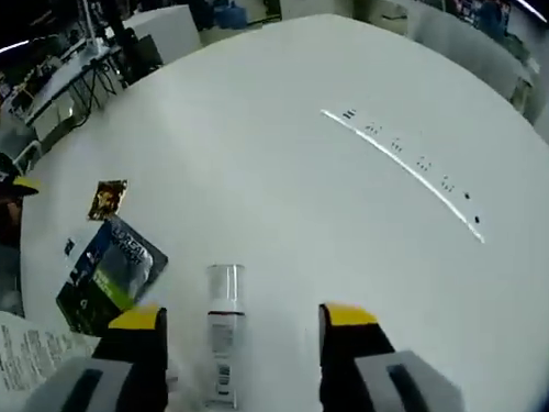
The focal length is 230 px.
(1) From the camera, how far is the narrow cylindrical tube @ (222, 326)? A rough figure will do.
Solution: About 15 centimetres
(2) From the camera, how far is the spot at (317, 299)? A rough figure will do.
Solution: About 19 centimetres
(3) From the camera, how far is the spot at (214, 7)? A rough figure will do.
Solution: About 239 centimetres
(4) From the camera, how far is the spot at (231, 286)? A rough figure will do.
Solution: About 18 centimetres
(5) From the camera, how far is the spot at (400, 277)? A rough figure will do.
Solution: About 19 centimetres
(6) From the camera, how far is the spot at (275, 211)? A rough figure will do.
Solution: About 23 centimetres
